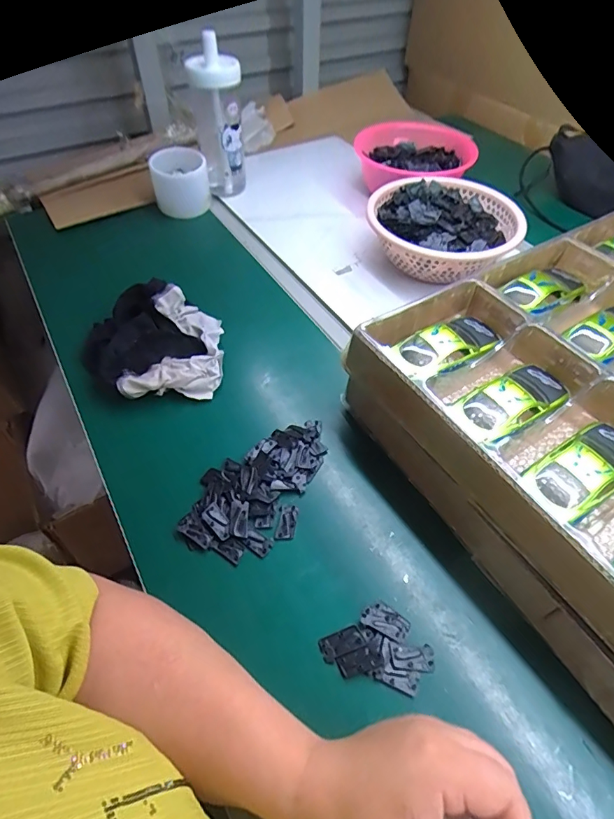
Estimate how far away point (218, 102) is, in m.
0.67
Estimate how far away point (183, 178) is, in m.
0.70
